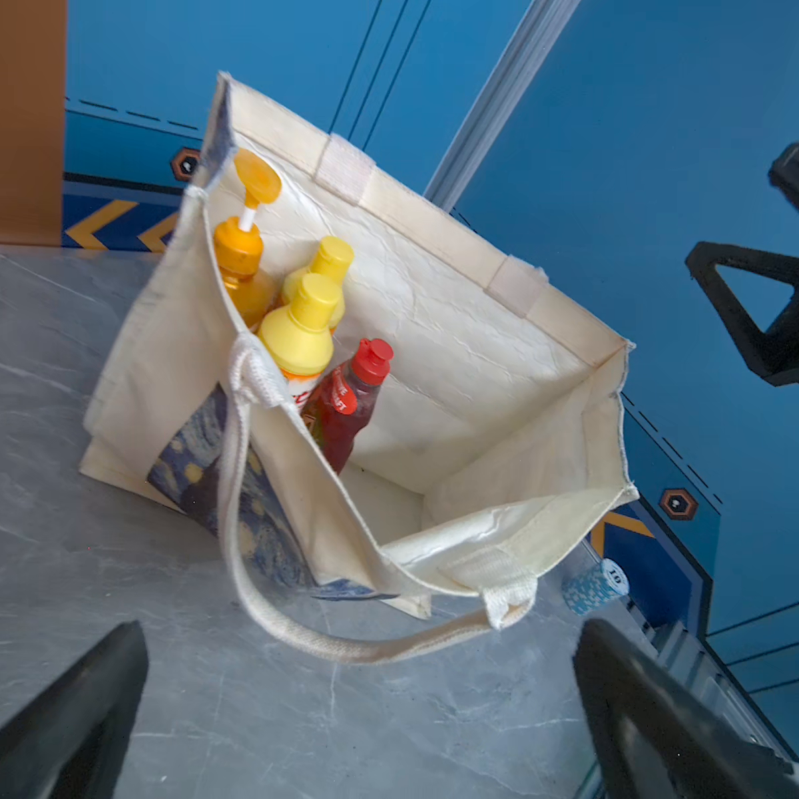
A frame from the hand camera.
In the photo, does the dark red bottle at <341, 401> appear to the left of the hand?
Yes.
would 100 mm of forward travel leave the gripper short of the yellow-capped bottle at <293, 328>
Yes.
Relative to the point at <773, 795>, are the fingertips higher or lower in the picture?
Higher.
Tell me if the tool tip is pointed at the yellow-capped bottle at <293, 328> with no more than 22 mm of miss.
No.
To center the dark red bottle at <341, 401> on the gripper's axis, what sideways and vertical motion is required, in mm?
left by 20 and down by 83
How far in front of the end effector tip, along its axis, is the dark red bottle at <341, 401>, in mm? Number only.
261
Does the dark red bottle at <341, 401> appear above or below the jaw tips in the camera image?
Above.
